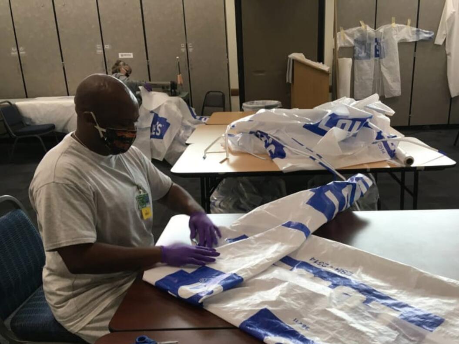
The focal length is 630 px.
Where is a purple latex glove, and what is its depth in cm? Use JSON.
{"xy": [187, 254], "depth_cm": 208.3}
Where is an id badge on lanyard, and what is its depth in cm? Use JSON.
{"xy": [144, 204], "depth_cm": 240.4}
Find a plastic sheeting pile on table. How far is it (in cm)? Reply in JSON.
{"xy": [320, 134], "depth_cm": 344.3}
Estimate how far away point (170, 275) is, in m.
2.052
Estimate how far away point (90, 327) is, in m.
2.194
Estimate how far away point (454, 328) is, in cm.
179.0
